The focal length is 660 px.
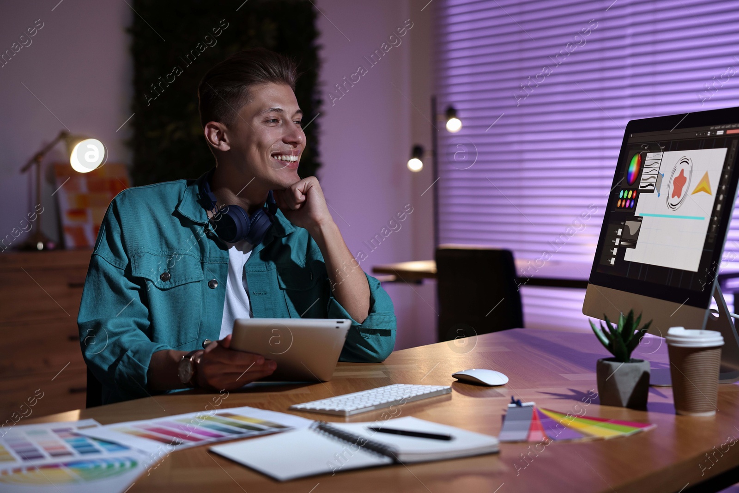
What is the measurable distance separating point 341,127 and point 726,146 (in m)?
3.76

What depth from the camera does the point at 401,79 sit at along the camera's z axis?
521 cm

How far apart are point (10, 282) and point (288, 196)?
2.05 meters

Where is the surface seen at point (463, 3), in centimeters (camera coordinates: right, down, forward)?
(69, -179, 483)

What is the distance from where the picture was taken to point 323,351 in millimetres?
1277

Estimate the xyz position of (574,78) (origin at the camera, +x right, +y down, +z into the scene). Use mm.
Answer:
(1326, -1085, 4254)

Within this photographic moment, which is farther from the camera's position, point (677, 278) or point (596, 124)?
point (596, 124)

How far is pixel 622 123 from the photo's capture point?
4059 millimetres

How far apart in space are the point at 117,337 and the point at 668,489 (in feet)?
3.52

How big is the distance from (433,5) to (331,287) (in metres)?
3.93

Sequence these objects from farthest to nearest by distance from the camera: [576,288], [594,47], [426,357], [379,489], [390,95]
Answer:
1. [390,95]
2. [594,47]
3. [576,288]
4. [426,357]
5. [379,489]

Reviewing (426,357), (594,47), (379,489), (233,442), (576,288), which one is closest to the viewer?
(379,489)

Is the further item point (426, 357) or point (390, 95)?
point (390, 95)

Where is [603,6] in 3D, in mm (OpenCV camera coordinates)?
(1464, -1503, 4113)

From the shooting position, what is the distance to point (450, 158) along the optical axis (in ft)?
16.4

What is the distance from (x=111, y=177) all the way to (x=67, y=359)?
109 cm

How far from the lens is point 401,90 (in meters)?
5.21

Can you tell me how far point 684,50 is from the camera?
3764 millimetres

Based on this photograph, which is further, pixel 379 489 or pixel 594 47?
pixel 594 47

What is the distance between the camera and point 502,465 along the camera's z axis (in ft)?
2.82

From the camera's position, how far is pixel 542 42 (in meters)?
4.41

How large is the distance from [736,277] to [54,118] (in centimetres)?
365

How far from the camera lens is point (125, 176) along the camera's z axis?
3842 mm
